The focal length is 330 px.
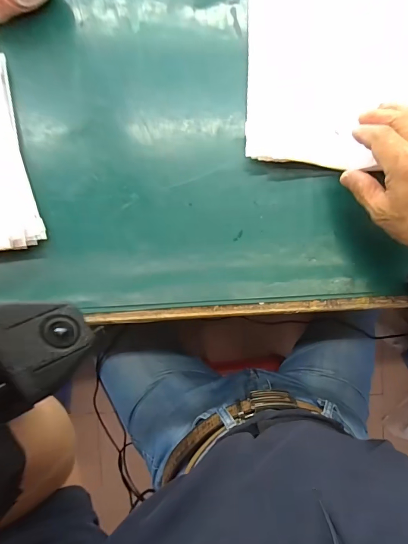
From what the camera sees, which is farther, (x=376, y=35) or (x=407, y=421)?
(x=407, y=421)

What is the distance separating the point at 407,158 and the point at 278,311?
0.186 m

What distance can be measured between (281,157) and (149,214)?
0.503 feet

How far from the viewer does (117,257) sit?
0.393 metres

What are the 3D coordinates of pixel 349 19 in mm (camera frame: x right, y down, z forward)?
(166, -264, 416)

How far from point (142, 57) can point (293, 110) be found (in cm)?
16.7

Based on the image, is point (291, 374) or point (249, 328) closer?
point (291, 374)

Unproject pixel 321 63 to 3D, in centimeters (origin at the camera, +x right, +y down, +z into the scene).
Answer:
(13.7, -21.8, 41.3)

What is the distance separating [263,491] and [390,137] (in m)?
0.332

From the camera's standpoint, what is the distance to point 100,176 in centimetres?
40.6

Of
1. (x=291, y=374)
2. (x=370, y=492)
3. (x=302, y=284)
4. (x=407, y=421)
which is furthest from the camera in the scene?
(x=407, y=421)

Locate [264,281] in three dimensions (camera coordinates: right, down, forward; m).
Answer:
(0.071, 0.016, 0.374)

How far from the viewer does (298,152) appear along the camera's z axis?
38.6cm

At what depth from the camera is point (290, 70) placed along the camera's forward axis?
41.1 centimetres

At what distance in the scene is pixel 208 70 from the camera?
0.427 metres

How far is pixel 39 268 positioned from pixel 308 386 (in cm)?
42.7

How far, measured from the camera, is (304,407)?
1.386ft

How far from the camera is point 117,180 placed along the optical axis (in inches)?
15.96

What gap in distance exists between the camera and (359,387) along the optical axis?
0.538 m

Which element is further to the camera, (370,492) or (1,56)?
(1,56)

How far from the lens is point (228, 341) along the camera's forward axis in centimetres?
112.0

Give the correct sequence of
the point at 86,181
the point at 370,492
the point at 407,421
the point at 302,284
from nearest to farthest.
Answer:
the point at 370,492 → the point at 302,284 → the point at 86,181 → the point at 407,421

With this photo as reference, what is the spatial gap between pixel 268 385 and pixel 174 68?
1.319 feet
